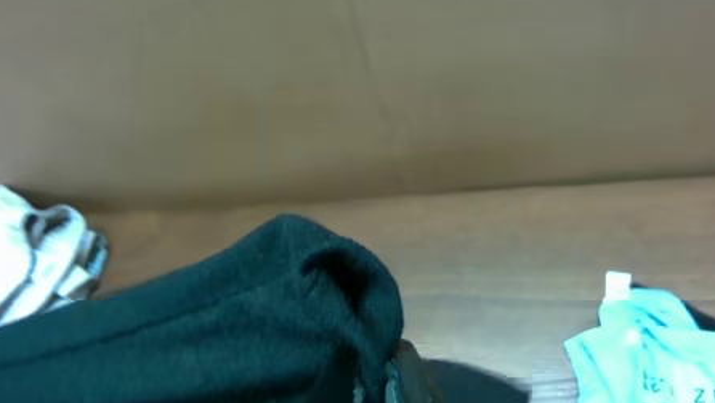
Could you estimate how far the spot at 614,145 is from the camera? 0.626 metres.
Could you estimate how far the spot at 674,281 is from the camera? 0.588 metres.
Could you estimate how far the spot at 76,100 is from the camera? 0.630 metres.
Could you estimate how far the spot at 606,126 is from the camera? 0.599 metres.
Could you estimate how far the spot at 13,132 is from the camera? 0.697 metres.
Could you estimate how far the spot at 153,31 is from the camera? 0.528 metres.
